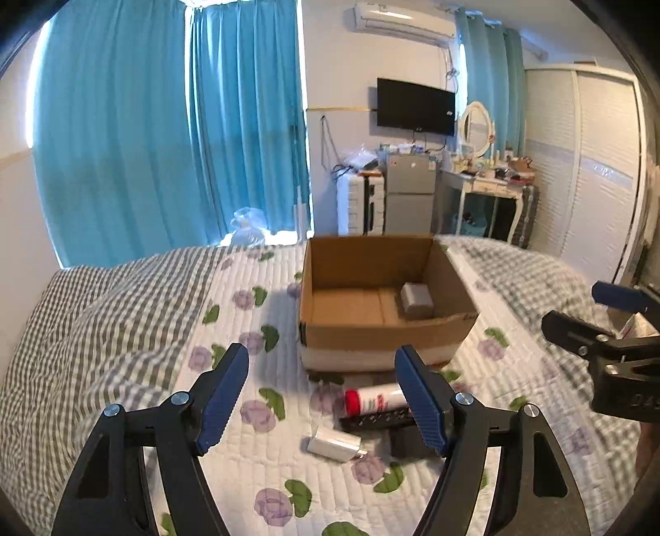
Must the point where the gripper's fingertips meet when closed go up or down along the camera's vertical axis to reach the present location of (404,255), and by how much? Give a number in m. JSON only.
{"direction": "up", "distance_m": 0.081}

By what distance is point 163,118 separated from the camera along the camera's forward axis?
1153mm

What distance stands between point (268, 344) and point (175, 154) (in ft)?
5.59

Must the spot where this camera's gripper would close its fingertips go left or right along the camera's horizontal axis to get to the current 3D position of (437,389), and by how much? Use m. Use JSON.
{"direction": "right", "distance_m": 0.042}

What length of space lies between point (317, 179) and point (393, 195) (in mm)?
667

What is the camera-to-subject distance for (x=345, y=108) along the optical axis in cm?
168.2

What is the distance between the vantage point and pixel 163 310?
1.200 ft

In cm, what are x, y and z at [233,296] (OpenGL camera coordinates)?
(-15.5, -2.5, -43.4)

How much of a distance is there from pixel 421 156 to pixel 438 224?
2.467 feet

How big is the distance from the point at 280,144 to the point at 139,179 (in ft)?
4.01

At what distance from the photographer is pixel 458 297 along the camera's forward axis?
31.7 centimetres

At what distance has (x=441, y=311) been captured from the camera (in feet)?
1.20

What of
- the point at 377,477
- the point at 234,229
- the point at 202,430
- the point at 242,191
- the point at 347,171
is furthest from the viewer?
the point at 242,191

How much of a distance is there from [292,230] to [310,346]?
6.854ft

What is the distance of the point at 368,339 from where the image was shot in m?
0.27

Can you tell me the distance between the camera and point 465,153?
1.73 m

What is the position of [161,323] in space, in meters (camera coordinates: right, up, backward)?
(-0.252, -0.065, -0.344)

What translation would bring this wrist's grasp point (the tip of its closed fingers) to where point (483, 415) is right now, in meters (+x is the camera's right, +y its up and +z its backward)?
(0.053, -0.008, 0.069)

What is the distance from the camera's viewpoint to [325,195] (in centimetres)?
208.2

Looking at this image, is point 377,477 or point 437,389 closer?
point 437,389

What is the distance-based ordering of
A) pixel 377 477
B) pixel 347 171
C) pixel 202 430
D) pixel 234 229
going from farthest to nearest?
pixel 347 171 → pixel 234 229 → pixel 377 477 → pixel 202 430

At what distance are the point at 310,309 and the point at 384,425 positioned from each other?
0.646ft

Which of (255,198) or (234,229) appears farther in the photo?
(255,198)

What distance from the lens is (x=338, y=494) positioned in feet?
0.68

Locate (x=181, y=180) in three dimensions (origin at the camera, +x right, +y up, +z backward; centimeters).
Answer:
(-100.2, 73.5, -153.5)

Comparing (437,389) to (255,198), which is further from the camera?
(255,198)

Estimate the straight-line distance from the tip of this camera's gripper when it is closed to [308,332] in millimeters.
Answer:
139
